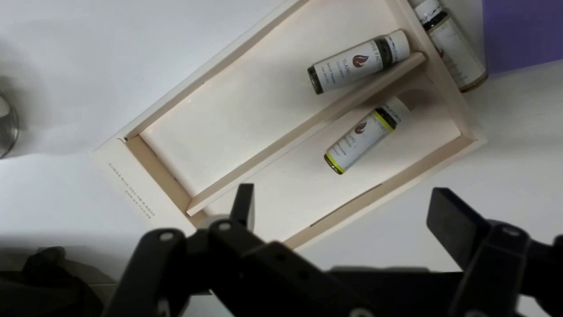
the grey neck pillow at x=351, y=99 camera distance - not in view
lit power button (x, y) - not in frame
measured depth of the spot at pixel x=532, y=122 - 0.279 m
the spot at pixel x=515, y=231 range from camera - 0.115 m
divided wooden tray (x, y) - x=227, y=132
